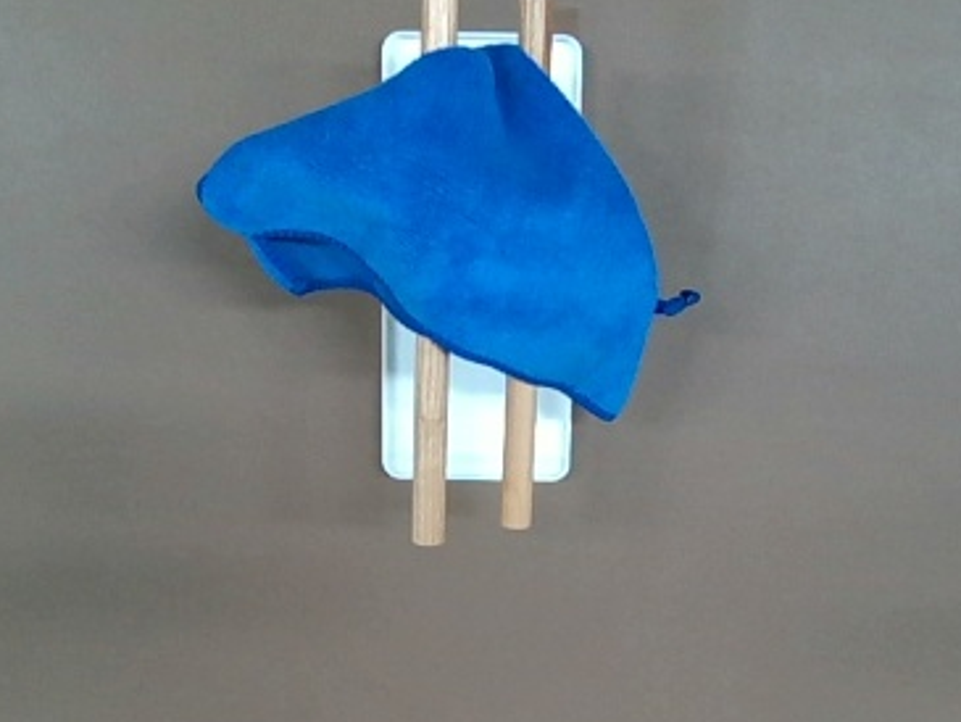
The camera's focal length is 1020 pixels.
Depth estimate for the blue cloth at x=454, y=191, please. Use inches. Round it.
16 inches.
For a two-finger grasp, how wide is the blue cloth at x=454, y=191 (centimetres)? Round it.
17 centimetres.
